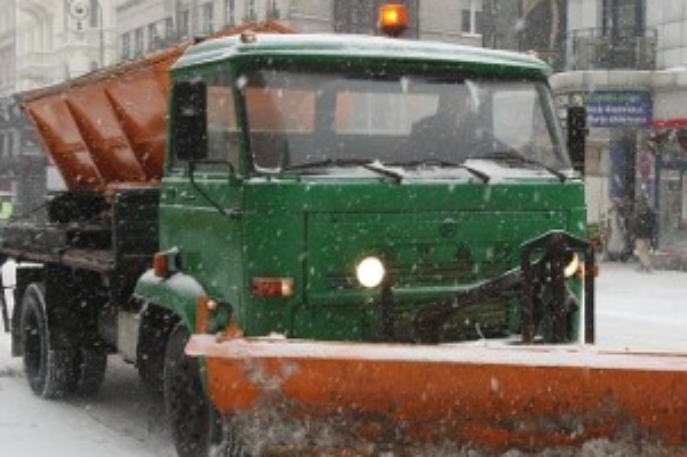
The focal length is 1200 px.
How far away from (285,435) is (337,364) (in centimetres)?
37

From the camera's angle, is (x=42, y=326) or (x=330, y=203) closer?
(x=330, y=203)

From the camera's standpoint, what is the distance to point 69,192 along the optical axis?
10.6m

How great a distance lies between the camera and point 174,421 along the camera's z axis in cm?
689

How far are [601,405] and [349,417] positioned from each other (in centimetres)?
106

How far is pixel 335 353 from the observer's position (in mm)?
5077

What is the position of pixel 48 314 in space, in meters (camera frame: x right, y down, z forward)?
(-2.30, 0.69, 9.68)

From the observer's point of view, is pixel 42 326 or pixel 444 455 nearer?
pixel 444 455

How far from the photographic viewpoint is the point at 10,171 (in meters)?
67.5

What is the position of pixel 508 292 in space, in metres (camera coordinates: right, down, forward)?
(0.83, 0.32, 6.05)

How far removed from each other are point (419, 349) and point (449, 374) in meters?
0.24

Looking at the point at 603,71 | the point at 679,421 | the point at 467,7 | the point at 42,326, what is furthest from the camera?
the point at 467,7

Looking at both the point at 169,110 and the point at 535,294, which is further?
the point at 169,110

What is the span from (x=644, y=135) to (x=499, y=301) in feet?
80.7

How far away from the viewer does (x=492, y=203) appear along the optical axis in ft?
20.5

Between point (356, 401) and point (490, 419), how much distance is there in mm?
569

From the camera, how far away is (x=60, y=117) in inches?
421

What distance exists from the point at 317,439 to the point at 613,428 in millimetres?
1244

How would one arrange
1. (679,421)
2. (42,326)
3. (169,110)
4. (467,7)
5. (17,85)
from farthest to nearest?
(17,85), (467,7), (42,326), (169,110), (679,421)

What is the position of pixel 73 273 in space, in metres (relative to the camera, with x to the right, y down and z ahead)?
(-2.06, 0.36, 9.48)

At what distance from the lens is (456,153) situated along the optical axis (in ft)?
21.3

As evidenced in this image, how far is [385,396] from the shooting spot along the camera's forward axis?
5.04m

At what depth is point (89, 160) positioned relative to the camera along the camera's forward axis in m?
10.2
